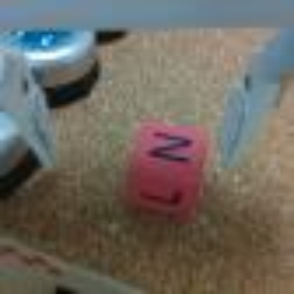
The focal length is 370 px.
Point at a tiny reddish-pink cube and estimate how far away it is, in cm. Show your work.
Position in the image: (166, 169)
Edges: (158, 207), (176, 129)
Size in the image = √((176 − 158)² + (207 − 129)²) = 80 px
Actual size ≈ 4.0 cm
Distance from the camera = focal length × actual size / size in the image = 370 × 4.0 / 80 = 18.5 cm
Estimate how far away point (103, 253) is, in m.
0.178
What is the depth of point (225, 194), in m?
0.205
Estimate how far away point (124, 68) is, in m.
0.262
